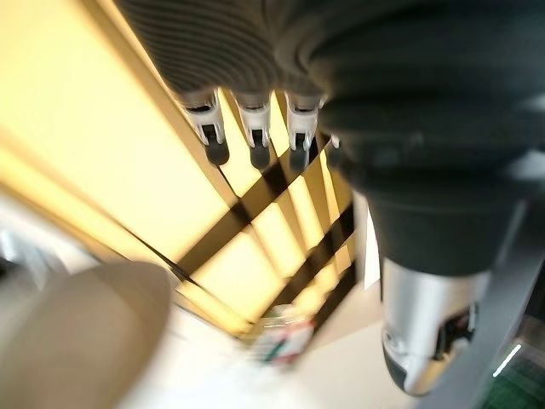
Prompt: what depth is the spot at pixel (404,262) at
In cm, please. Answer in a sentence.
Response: The camera is separated from the spot at pixel (404,262) by 6.8 cm.

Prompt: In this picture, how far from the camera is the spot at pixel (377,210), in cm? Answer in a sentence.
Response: From the lens, the spot at pixel (377,210) is about 6.5 cm away.

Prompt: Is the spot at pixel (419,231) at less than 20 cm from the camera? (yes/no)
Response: yes

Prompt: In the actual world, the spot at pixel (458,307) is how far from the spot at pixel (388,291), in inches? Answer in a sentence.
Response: As the crow flies, the spot at pixel (458,307) to the spot at pixel (388,291) is 0.7 in.

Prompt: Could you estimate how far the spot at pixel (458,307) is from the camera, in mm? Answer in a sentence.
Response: From where the picture was taken, the spot at pixel (458,307) is about 69 mm away.

